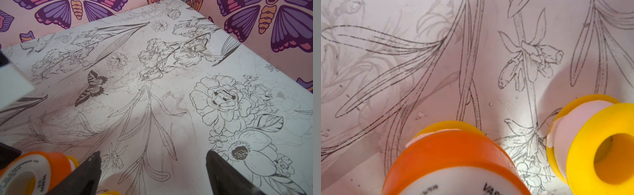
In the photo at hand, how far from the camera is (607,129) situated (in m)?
0.12

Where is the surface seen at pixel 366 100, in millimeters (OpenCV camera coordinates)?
(-61, 2, 124)

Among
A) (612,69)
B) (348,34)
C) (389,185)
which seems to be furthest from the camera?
(612,69)

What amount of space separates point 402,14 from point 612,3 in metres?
0.12

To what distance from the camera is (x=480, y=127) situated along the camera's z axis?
13.6 centimetres

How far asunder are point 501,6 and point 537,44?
0.03 metres

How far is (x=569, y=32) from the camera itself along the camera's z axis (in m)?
0.13

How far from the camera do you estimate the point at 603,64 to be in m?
0.14

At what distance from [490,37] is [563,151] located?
71 mm

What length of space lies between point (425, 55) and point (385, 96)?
30 millimetres

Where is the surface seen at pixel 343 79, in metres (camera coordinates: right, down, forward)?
(-0.071, -0.009, 0.120)

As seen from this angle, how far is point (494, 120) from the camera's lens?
136mm

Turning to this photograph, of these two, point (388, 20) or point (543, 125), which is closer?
point (388, 20)

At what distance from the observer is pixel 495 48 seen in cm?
12.8

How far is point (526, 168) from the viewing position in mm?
146

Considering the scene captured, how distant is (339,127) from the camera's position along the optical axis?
125 millimetres

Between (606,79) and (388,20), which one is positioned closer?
(388,20)

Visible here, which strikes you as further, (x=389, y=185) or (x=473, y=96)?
(x=473, y=96)

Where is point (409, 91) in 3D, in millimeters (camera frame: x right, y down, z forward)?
(-38, -3, 126)

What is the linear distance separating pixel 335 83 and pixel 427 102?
0.05 m

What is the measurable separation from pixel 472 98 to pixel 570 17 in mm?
69

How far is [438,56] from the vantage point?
0.409 ft

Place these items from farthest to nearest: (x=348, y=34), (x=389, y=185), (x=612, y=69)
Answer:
(x=612, y=69), (x=348, y=34), (x=389, y=185)
